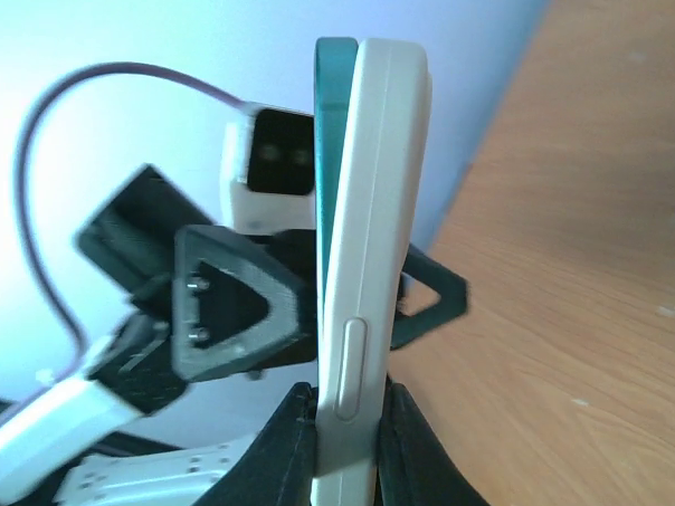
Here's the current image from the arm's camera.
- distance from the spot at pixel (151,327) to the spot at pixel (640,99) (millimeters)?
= 421
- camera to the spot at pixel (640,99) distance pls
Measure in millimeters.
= 357
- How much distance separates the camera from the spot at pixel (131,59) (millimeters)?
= 566
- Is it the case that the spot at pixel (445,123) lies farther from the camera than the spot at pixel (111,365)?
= Yep.
